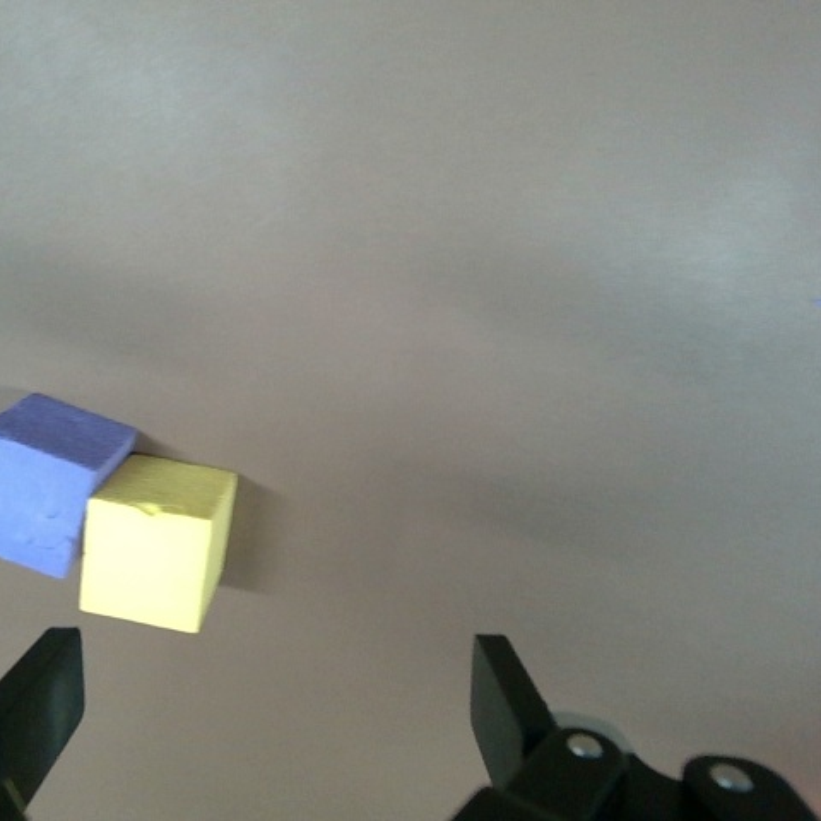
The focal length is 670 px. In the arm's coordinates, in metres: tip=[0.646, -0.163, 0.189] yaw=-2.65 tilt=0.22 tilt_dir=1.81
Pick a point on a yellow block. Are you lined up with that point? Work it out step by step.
Yellow block: at (161, 513)
Where the gripper would land: (320, 426)
Gap right in the picture ~ -0.072 m
Gap up in the picture ~ -0.026 m
Picture right, in the arm's axes = (cos(yaw), sin(yaw)) = (cos(-2.65), sin(-2.65)) = (-0.882, -0.472)
Picture up, in the arm's axes = (-sin(yaw), cos(yaw)) = (0.472, -0.882)
Move = gap right * picture right + gap up * picture up = -0.072 * (-0.882, -0.472) + (-0.026) * (0.472, -0.882) = (0.051, 0.057) m
Target = tip + move = (0.646, -0.163) + (0.051, 0.057) = (0.697, -0.106) m
Distance to move = sqrt(0.051**2 + 0.057**2) = 0.076 m
Lined up (within 0.02 m)? 0.076 >= 0.02, so no
